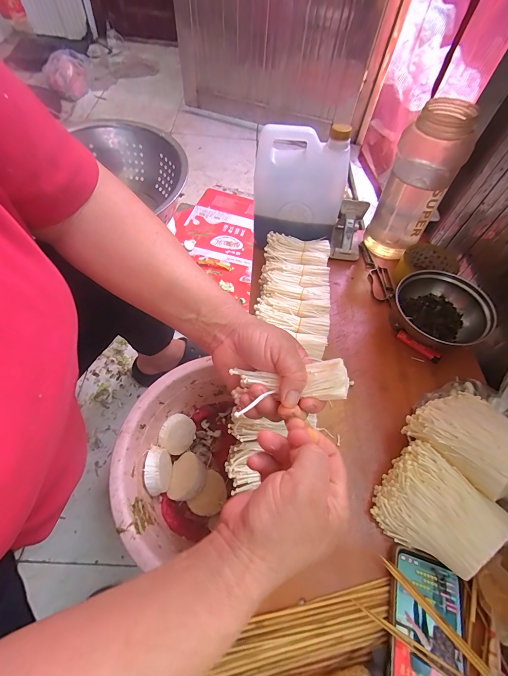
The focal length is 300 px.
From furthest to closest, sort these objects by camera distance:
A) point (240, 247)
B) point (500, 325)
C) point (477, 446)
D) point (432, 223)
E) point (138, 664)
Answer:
point (240, 247) → point (432, 223) → point (500, 325) → point (477, 446) → point (138, 664)

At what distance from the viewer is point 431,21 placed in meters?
1.196

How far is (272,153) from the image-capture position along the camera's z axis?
50.8 centimetres

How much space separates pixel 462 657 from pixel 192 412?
550mm

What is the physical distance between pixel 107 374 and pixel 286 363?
65.3 cm

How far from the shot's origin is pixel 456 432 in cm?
34.7

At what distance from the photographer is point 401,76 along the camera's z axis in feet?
4.120

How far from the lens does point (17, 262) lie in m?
0.215

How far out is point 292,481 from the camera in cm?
18.9

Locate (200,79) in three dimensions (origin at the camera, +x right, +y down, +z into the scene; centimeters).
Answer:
(-25.5, -122.5, 141.7)

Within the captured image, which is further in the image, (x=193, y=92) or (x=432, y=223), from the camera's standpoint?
(x=193, y=92)

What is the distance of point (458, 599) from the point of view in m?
0.335

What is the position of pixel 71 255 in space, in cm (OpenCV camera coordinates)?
(-18.1, -8.2, 29.8)

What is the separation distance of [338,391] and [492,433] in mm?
211

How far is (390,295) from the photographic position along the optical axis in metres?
0.573

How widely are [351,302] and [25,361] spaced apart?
0.515 metres

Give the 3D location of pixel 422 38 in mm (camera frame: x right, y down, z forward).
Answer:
(722, -1282, 1279)

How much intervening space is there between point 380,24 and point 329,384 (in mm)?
1750

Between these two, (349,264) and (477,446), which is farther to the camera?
(349,264)

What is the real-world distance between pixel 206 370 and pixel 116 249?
1.230 ft

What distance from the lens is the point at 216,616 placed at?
0.165m

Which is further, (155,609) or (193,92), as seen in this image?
(193,92)

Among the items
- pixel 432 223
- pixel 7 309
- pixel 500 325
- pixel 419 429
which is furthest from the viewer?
pixel 432 223
